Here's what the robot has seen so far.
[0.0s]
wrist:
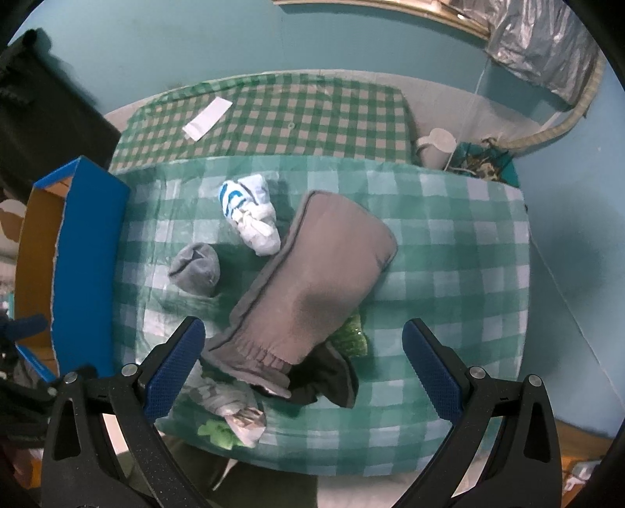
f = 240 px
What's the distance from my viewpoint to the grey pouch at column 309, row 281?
about 0.194 m
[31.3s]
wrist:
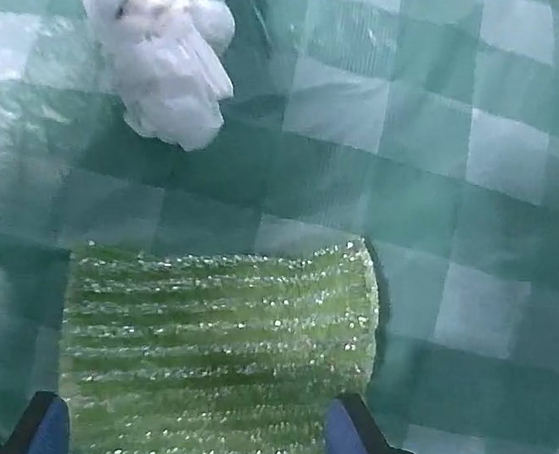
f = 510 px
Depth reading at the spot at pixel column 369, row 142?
about 0.181 m
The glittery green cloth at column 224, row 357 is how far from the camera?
about 0.162 m
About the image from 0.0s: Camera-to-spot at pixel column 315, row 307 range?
about 0.183 m
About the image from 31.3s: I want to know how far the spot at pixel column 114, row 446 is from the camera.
about 0.155 m
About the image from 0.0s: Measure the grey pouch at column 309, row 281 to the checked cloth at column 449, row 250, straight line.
about 0.172 m
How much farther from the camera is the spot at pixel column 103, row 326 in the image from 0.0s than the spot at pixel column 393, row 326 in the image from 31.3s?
0.066 m
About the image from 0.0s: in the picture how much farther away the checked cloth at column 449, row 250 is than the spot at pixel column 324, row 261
about 0.033 m
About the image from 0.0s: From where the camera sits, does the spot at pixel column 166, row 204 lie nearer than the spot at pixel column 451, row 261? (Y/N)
N
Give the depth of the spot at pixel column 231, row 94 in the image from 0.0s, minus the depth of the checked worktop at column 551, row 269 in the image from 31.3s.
0.535 m
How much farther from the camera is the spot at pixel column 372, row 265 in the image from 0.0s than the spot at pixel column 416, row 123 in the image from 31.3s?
0.030 m
